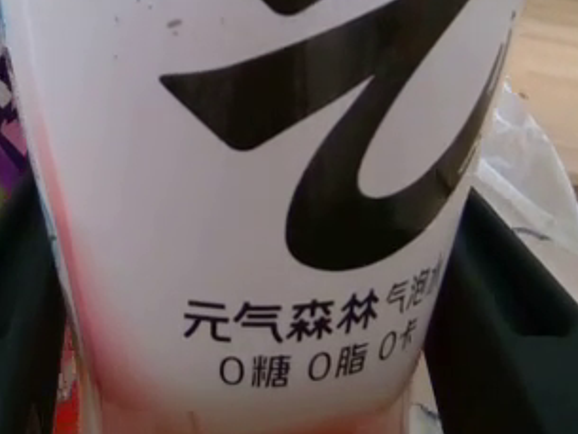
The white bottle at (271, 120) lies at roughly 2.5 in from the camera.
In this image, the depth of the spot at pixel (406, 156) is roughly 2.9 in.
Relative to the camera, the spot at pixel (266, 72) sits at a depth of 2.4 in.
